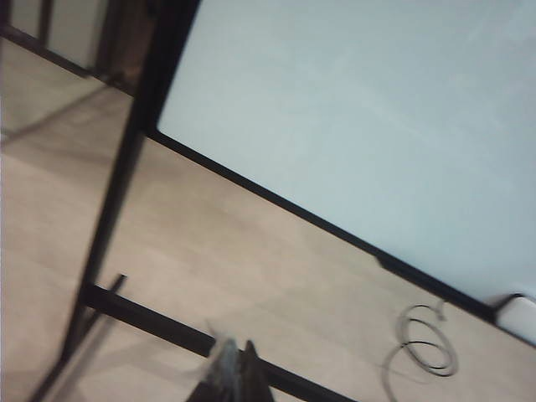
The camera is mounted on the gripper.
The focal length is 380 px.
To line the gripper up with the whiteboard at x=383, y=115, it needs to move 0.144 m right.
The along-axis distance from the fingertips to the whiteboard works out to 0.416 m.
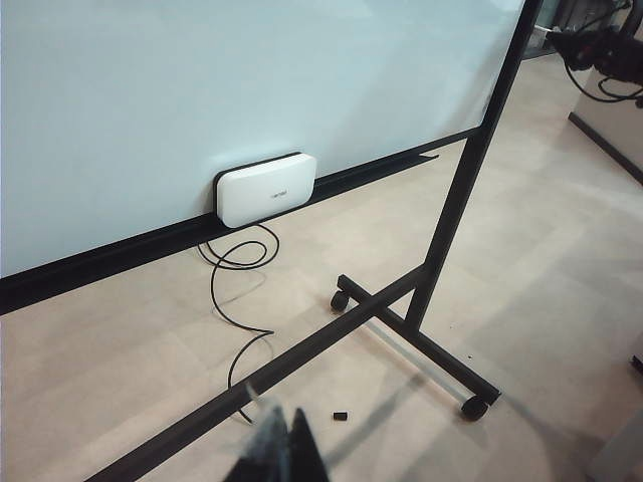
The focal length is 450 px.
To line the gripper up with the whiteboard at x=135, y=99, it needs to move 0.152 m left.
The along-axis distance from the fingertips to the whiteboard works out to 0.315 m.
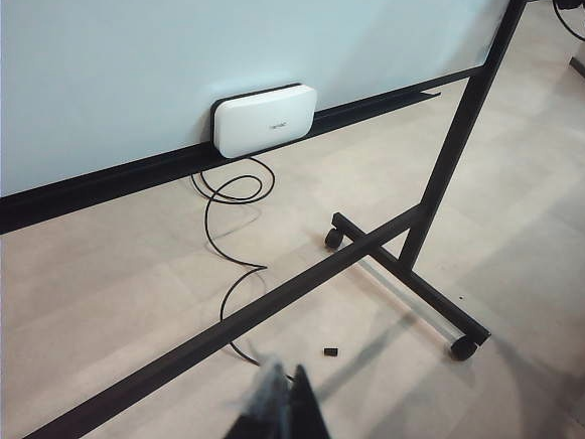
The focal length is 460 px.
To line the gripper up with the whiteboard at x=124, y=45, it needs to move 0.158 m left.
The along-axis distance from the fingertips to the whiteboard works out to 0.313 m.
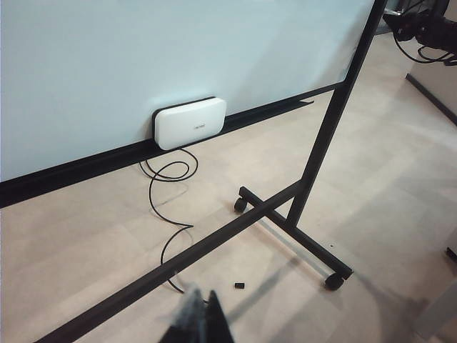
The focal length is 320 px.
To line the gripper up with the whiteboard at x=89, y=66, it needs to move 0.157 m left.
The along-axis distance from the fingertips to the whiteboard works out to 0.312 m.
